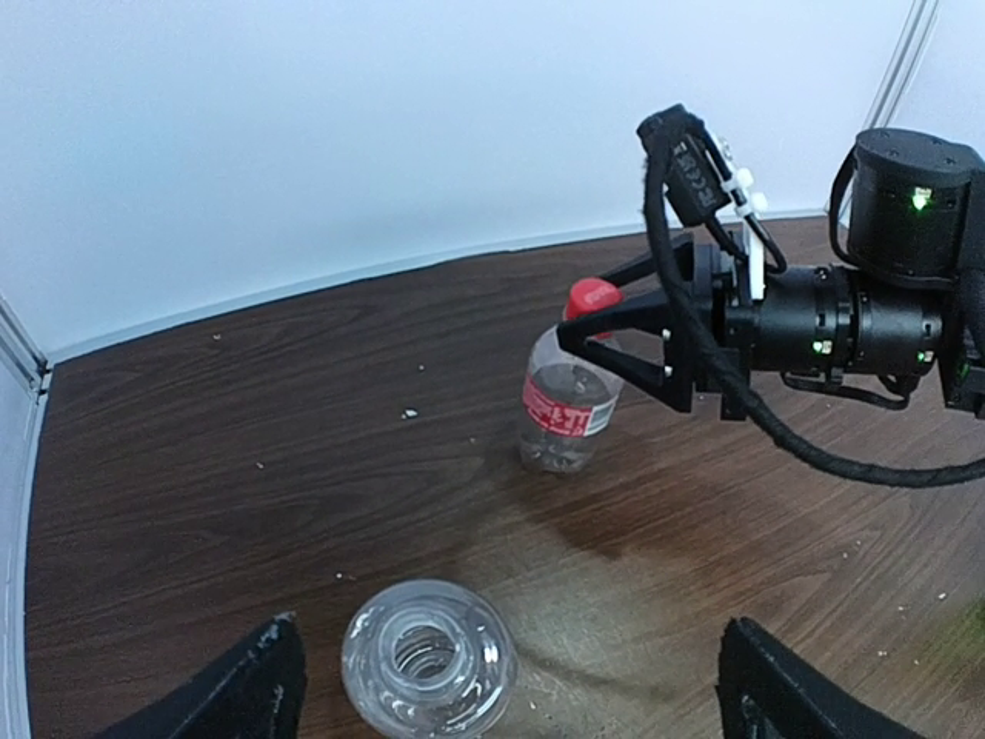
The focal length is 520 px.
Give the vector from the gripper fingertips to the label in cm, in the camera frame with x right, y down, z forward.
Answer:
[3.4, -3.2, 22.6]
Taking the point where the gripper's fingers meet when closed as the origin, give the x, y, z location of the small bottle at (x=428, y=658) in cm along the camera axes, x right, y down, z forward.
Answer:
[-2.7, 4.0, 6.6]
